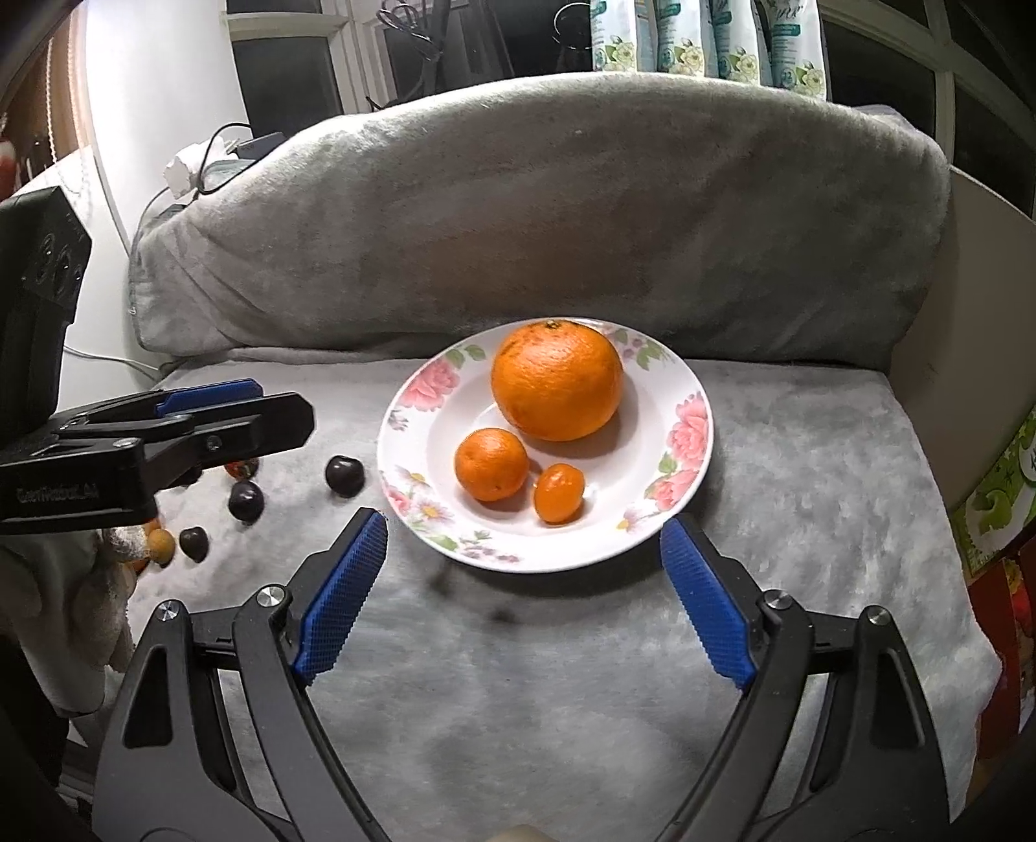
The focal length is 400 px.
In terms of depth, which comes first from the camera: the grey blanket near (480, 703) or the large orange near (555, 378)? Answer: grey blanket
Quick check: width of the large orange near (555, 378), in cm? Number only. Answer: 6.9
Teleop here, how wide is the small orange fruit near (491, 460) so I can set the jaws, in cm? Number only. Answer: 3.6
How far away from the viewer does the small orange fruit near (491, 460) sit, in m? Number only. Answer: 0.187
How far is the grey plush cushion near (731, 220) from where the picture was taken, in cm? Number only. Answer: 19.5
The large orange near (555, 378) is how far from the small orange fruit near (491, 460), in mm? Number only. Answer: 50
